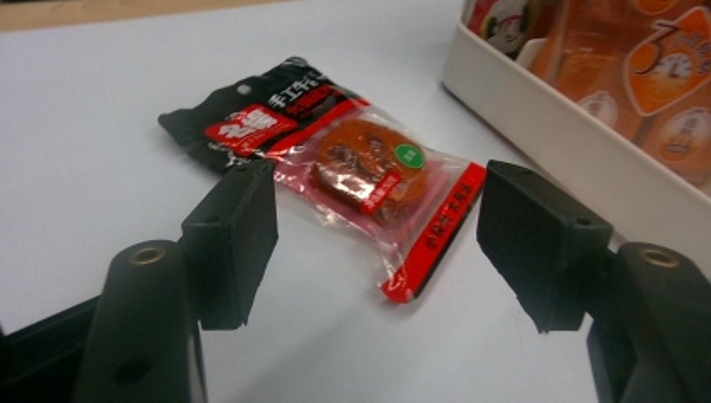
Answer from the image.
<question>I'd like the distance from the camera to pixel (143, 135). Report lengths in cm. Reply in plain English.</question>
<answer>In camera coordinates, pixel (143, 135) has a depth of 18.8 cm.</answer>
<question>How far into the scene is the packet at (352, 168), counting from the camera? Report lengths in cm. Reply in plain English.</question>
<answer>In camera coordinates, the packet at (352, 168) has a depth of 18.1 cm.</answer>
<question>is pixel (240, 17) more distant from the lens than pixel (409, 376)
Yes or no?</question>
<answer>Yes</answer>
<question>Straight-line distance, pixel (493, 227) to pixel (240, 17)? Report lengths in cm. Reply in plain English.</question>
<answer>Taking depth into account, pixel (493, 227) and pixel (240, 17) are 27.8 cm apart.</answer>
<question>So how far away from us is pixel (493, 227) in this picture? Report lengths in cm. Reply in plain English.</question>
<answer>From the lens, pixel (493, 227) is about 9.7 cm away.</answer>
<question>Distance from pixel (383, 167) to the packet at (352, 168)? Report lengths in cm. Reply in plain English.</question>
<answer>The Euclidean distance from the packet at (352, 168) to pixel (383, 167) measures 1.6 cm.</answer>
